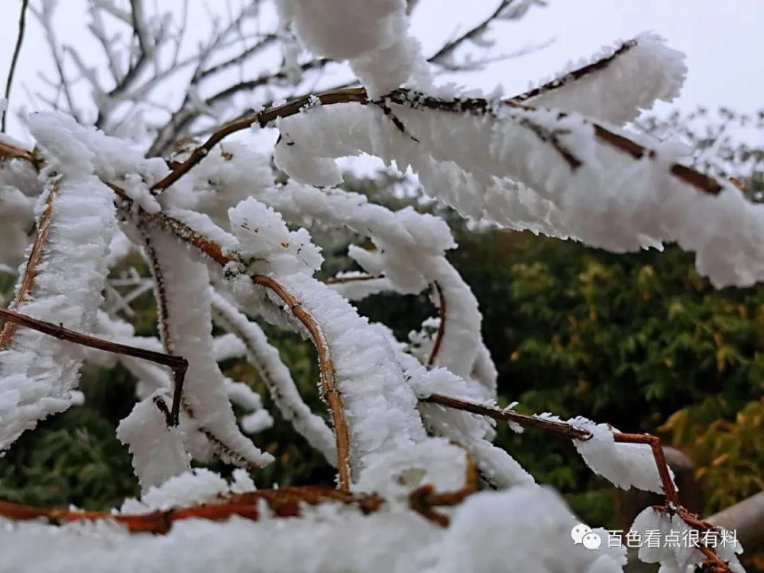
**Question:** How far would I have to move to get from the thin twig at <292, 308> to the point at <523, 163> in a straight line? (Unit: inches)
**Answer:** 5.9 inches

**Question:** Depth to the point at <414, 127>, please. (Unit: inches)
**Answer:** 16.7 inches

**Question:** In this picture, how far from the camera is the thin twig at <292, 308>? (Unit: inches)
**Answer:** 19.0 inches

